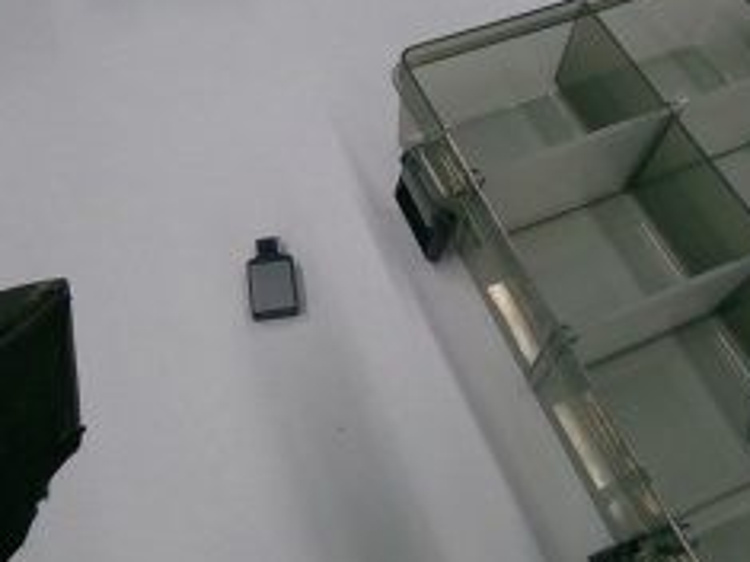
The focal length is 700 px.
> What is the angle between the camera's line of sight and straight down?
26°
